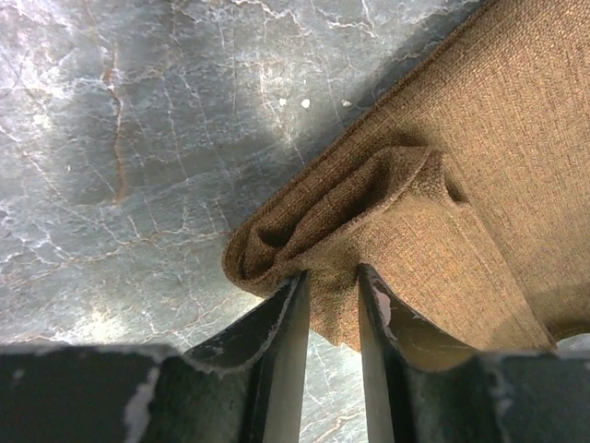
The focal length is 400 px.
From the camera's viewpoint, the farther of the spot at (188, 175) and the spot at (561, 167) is the spot at (561, 167).
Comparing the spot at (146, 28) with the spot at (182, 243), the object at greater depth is the spot at (182, 243).
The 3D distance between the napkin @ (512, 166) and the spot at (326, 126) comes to 81 mm.
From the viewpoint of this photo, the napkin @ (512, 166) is 153 mm away.
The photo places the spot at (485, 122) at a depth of 138 mm.
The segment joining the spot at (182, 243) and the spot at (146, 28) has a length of 64 mm.
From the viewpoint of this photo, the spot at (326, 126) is 129 mm away.
